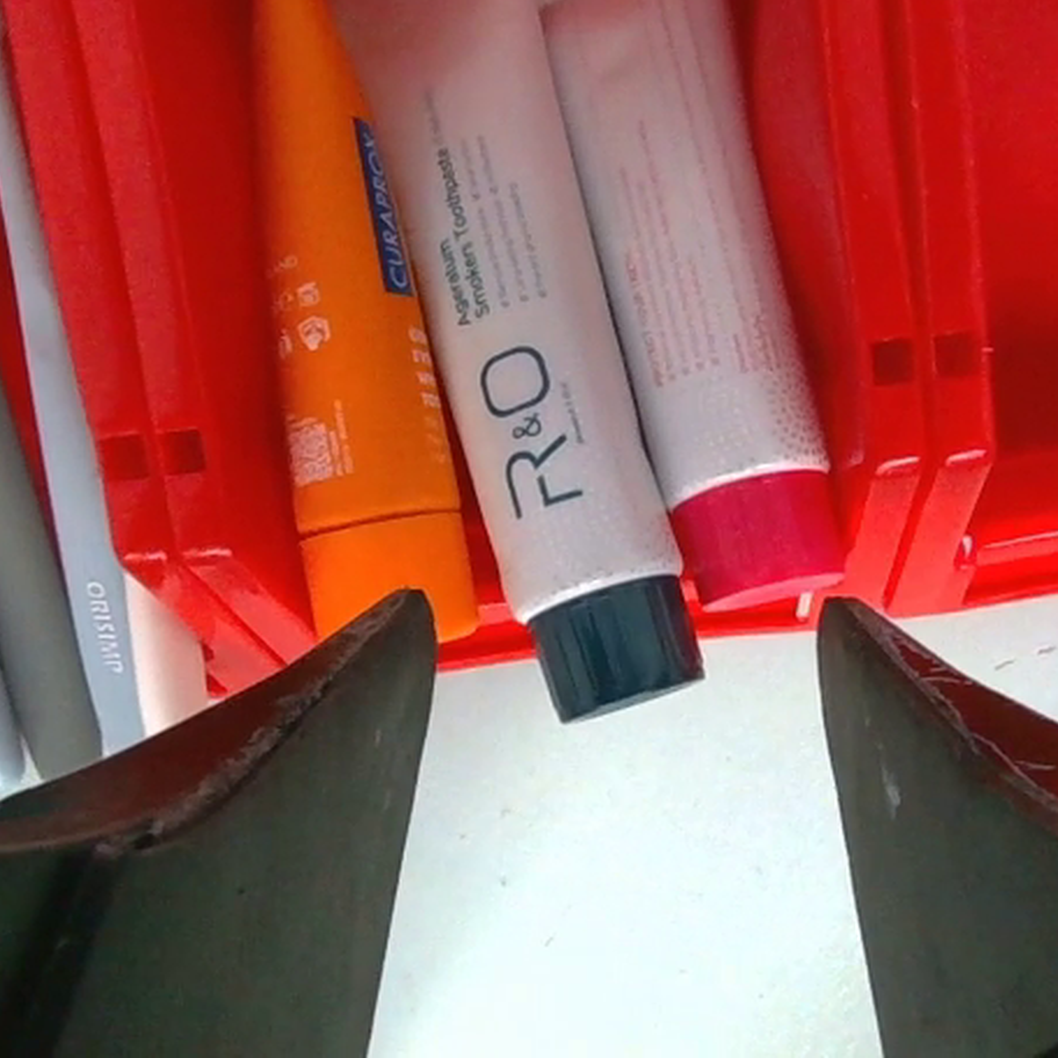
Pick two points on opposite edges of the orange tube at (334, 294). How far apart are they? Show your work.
Actual size ≈ 2.4 cm
Endpoints: (272, 305), (412, 282)
Size in the image = √((412 - 272)² + (305 - 282)²) = 142 px
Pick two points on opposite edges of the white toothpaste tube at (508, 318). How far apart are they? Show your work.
Actual size ≈ 3.1 cm
Endpoints: (434, 341), (603, 290)
Size in the image = √((603 - 434)² + (341 - 290)²) = 177 px
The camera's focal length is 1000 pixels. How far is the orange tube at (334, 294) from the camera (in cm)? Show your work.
Depth = focal length · actual size / size in the image = 1000 · 2.4 / 142 = 16.9 cm
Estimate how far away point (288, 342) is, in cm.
16.9
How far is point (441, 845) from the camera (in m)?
0.25
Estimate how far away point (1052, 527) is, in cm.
19.1
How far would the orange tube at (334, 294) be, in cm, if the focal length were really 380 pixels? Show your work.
Depth = focal length · actual size / size in the image = 380 · 2.4 / 142 = 6.4 cm
